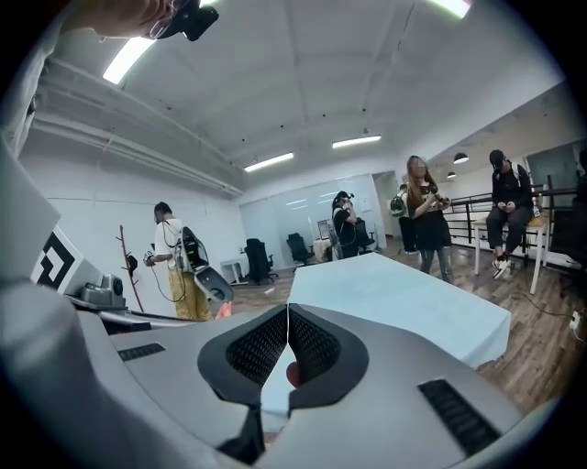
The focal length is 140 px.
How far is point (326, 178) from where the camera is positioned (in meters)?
3.991

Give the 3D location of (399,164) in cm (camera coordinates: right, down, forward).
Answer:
(353.1, -231.7, 361.9)

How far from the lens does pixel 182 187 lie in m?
2.460

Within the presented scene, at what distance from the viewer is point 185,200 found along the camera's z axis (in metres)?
2.533

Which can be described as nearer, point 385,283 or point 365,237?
point 385,283

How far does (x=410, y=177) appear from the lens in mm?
1135

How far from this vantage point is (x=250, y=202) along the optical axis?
4219 millimetres

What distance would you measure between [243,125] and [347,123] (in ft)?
8.450

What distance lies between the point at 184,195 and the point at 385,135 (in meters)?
6.096

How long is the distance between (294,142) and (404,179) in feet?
12.172

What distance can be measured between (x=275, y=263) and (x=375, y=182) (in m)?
4.459

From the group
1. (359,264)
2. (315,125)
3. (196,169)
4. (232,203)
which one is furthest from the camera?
(232,203)

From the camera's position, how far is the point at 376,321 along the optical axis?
1.337ft

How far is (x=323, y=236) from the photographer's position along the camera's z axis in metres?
3.358

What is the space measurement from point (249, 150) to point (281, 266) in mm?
3376

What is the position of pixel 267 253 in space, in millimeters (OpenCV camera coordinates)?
(-777, 586, 4207)

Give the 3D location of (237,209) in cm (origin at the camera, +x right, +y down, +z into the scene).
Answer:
(-179.6, -81.4, 427.2)

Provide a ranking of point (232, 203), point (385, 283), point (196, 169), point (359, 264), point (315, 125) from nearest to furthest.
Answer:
point (385, 283), point (359, 264), point (196, 169), point (315, 125), point (232, 203)

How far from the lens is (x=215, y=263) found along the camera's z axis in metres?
3.074

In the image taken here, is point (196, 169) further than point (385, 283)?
Yes

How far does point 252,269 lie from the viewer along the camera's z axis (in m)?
3.067

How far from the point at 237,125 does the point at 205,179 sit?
1.408 m

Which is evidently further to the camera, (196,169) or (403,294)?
(196,169)
